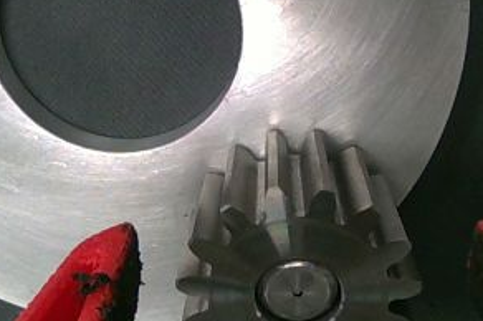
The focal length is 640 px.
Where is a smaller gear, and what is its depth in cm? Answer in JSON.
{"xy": [301, 265], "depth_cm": 10.3}
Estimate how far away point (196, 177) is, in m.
0.13
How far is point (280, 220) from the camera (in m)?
0.10
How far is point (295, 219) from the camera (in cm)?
10.1
